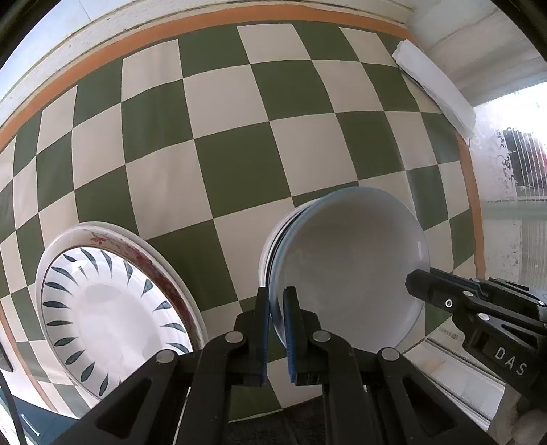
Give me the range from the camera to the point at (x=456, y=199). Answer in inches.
9.7 inches.

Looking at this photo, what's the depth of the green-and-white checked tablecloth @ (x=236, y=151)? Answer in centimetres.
19.6 centimetres.

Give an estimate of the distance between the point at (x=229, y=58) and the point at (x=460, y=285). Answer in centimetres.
28.9 centimetres.

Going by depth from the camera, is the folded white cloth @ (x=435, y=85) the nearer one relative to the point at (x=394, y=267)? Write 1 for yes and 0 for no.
0

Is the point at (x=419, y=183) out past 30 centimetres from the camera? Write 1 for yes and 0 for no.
0

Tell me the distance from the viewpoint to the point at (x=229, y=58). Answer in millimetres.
195 millimetres.

